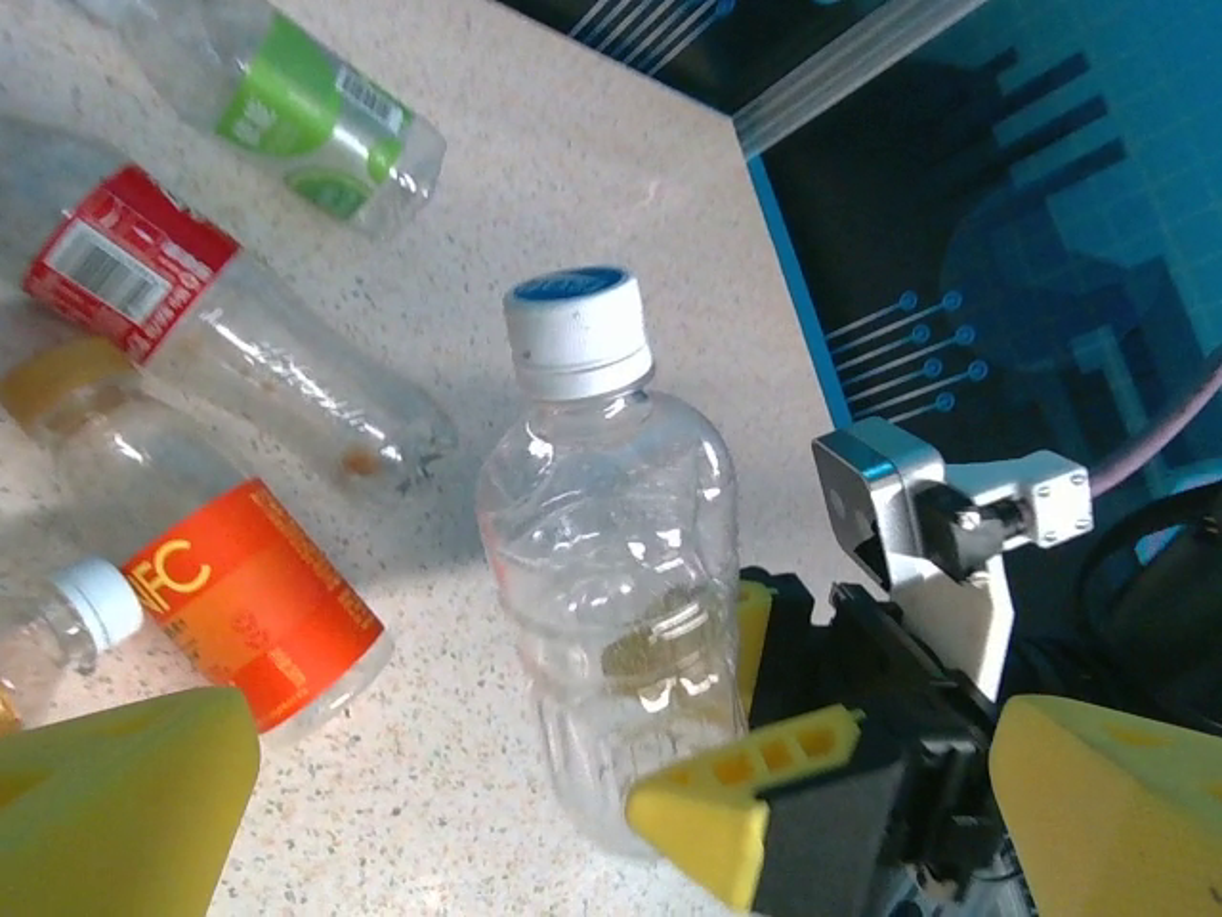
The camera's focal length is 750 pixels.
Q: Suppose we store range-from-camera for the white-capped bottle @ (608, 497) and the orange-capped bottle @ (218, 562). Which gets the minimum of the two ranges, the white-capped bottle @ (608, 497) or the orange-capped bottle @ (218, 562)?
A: the white-capped bottle
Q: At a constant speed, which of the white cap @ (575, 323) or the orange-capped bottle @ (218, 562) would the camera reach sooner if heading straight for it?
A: the white cap
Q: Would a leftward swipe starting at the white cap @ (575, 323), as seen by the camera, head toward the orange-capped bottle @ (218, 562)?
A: yes
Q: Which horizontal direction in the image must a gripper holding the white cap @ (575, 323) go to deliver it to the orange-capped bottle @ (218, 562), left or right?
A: left
